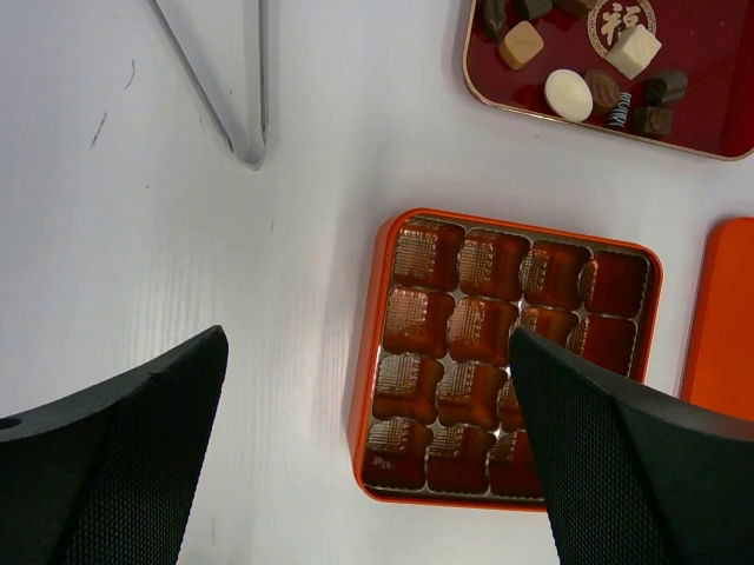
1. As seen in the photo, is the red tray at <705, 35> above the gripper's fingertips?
yes
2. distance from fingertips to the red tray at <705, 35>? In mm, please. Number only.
383
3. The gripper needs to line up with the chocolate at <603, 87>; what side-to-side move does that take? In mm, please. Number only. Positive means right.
166
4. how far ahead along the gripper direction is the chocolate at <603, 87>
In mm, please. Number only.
234
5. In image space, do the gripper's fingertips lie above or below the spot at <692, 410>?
above
